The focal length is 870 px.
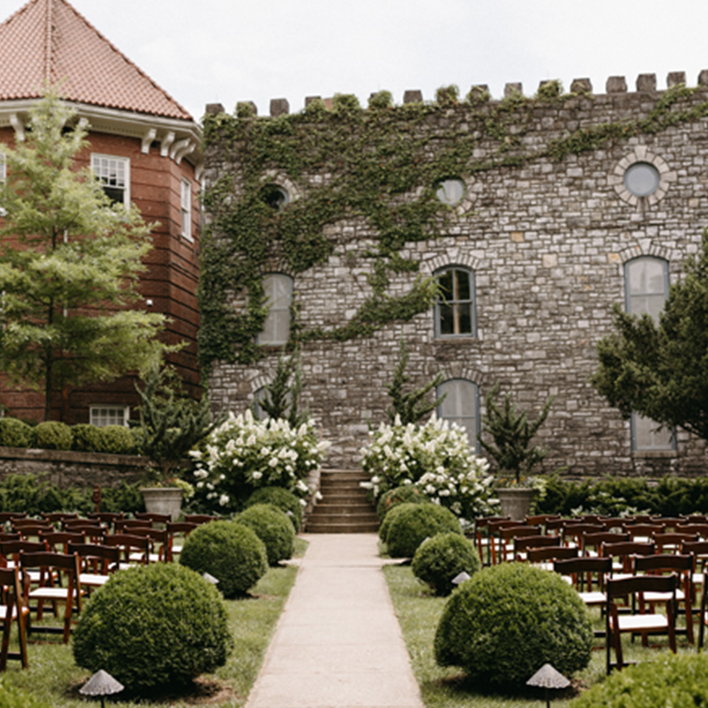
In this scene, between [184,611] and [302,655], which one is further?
[302,655]

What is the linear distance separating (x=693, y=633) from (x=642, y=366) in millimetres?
12036

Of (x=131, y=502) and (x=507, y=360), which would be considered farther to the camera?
(x=507, y=360)

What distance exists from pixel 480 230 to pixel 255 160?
6.93m

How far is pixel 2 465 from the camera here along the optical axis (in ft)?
62.5

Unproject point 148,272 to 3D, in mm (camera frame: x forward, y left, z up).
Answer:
(25552, 6041, 2410)

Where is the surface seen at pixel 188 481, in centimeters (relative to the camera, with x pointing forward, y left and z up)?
(2087, 399, -307)

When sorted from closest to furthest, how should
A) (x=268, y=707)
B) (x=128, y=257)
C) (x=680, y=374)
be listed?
(x=268, y=707)
(x=680, y=374)
(x=128, y=257)

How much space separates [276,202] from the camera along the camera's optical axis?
85.2 feet

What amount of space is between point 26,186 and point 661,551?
18.0m

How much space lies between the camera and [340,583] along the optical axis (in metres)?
12.0

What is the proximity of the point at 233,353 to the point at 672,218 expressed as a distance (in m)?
12.9

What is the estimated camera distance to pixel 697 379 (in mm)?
17945

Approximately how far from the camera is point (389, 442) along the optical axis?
65.9ft

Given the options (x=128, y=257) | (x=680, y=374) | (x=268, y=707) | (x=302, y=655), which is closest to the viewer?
(x=268, y=707)

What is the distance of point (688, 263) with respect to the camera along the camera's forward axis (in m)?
19.2

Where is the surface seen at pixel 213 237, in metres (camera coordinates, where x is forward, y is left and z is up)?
(25.81, 4.16, 3.46)

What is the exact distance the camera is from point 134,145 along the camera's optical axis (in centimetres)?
2601

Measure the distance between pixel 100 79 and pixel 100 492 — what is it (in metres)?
13.6

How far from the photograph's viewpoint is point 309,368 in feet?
81.7

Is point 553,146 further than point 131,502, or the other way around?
point 553,146

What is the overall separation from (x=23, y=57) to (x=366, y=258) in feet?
39.4

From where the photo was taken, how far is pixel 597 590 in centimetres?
1178
